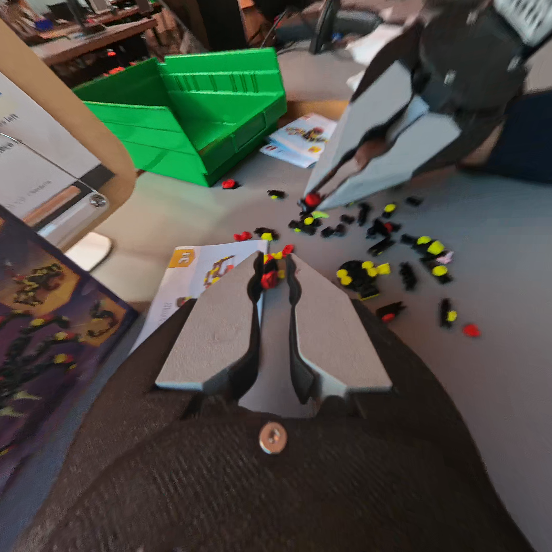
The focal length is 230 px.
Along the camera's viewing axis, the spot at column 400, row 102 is 15.1 centimetres out.
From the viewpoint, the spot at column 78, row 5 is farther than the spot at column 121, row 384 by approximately 372.3 centimetres.
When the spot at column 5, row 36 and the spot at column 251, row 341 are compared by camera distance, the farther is the spot at column 5, row 36.
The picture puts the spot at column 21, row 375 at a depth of 13.9 centimetres.
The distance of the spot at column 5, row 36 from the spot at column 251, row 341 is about 32.2 centimetres.
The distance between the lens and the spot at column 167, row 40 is 446.1 centimetres.
